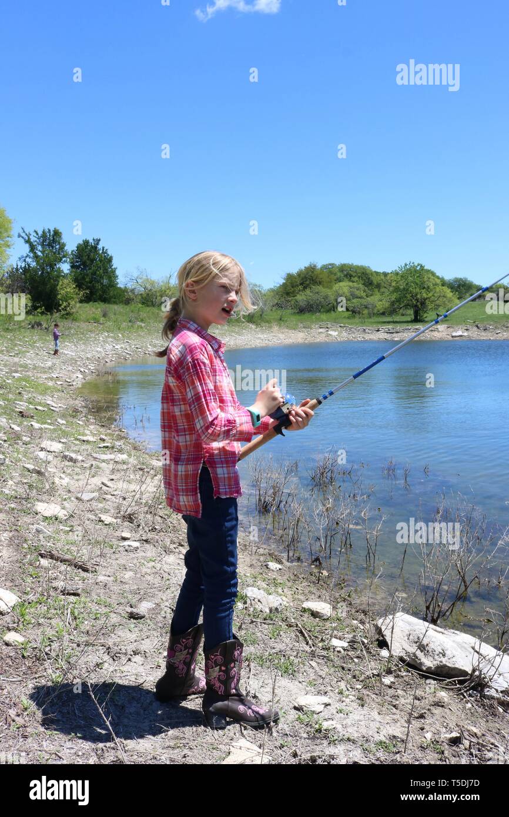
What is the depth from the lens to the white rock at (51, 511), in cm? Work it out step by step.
Edges: (34, 509), (67, 513)
Physical size parallel to the image plane: about 27.8 cm
Size in pixels = sqrt((67 - 34)^2 + (513 - 509)^2) = 33 px
Focal length: about 620 px
Distance = focal length * physical size / size in pixels = 620 * 27.8 / 33 = 522.3 cm
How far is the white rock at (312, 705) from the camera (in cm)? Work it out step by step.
Edges: (294, 702), (329, 705)
Physical size parallel to the image plane: about 17.8 cm
Size in pixels = sqrt((329 - 294)^2 + (705 - 702)^2) = 35 px
Distance = focal length * physical size / size in pixels = 620 * 17.8 / 35 = 315.3 cm
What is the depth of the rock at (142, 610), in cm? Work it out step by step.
Edges: (128, 617), (155, 604)
Physical size parallel to the image plane: about 18.2 cm
Size in pixels = sqrt((155 - 128)^2 + (617 - 604)^2) = 30 px
Distance = focal length * physical size / size in pixels = 620 * 18.2 / 30 = 376.1 cm
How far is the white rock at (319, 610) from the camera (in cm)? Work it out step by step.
Edges: (302, 606), (332, 612)
Physical size parallel to the image plane: about 22.9 cm
Size in pixels = sqrt((332 - 302)^2 + (612 - 606)^2) = 31 px
Distance = focal length * physical size / size in pixels = 620 * 22.9 / 31 = 458.0 cm
